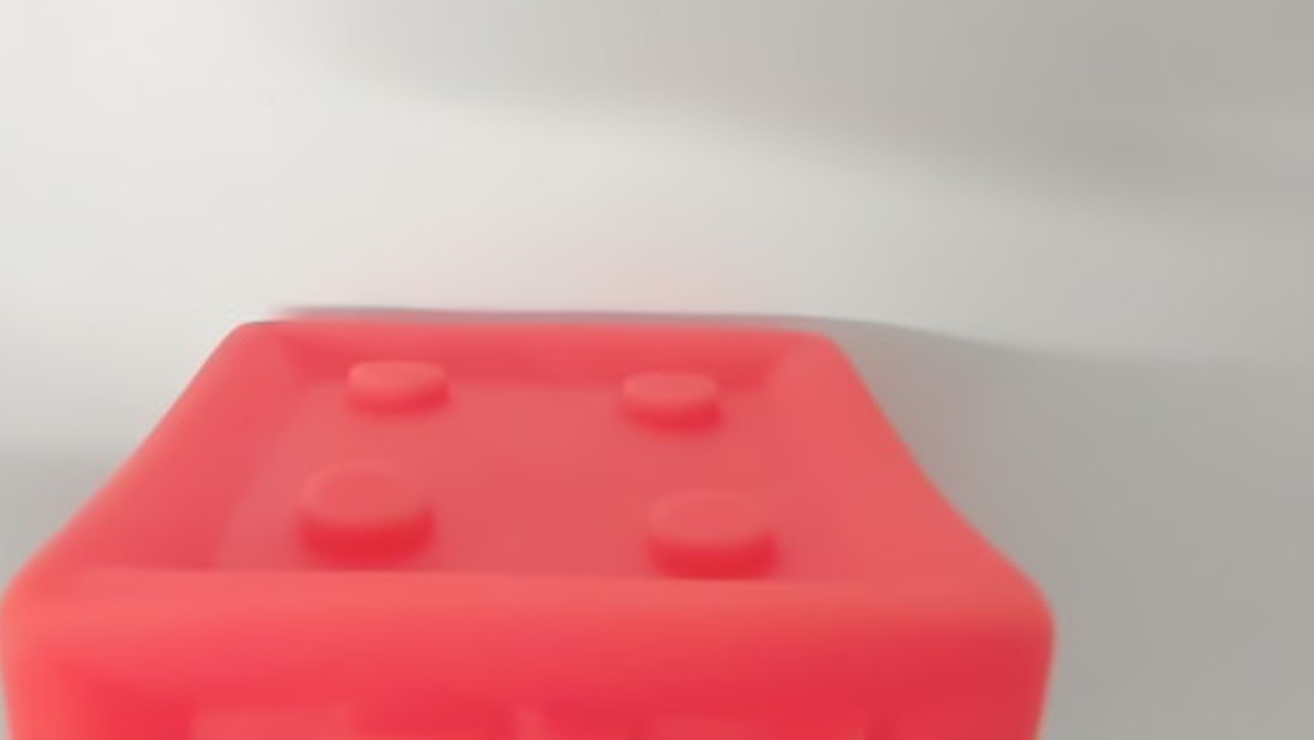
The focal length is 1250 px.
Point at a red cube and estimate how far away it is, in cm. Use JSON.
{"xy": [463, 637], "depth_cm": 6.5}
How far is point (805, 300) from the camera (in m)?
0.116
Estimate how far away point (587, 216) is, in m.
0.114
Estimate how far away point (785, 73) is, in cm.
11.1
